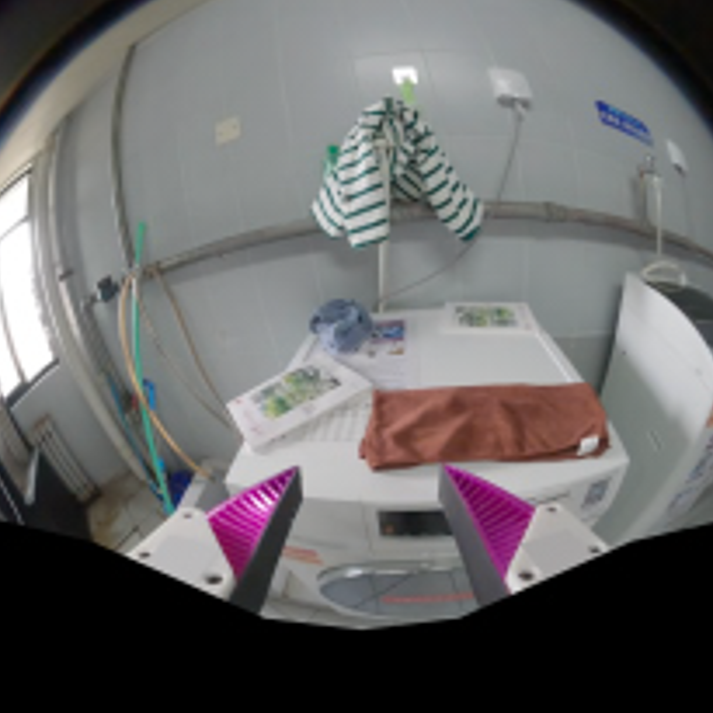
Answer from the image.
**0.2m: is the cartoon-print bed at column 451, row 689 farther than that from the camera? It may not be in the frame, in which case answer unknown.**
unknown

**How much distance separates the camera from point column 248, row 366? [m] Use a full sentence.**
The camera is separated from point column 248, row 366 by 1.074m.

**Find a rust-brown towel. Give the pixel, then the depth in m. It may not be in the frame, in which case answer unknown.**
column 481, row 422, 0.397m

